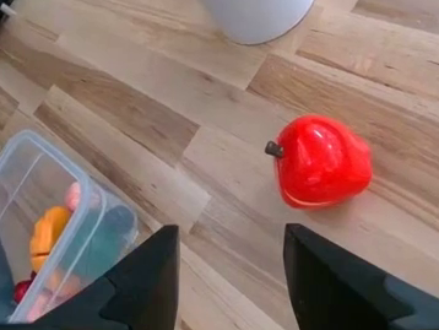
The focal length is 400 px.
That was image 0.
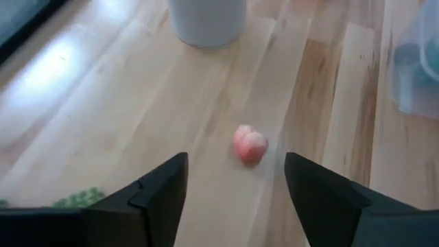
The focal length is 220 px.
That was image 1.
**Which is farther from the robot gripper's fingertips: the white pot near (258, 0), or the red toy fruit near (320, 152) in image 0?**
The white pot

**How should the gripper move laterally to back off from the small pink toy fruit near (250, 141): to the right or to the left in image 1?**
Left

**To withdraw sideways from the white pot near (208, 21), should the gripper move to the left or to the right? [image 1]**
Right

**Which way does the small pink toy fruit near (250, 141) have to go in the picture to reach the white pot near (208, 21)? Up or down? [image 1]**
Up

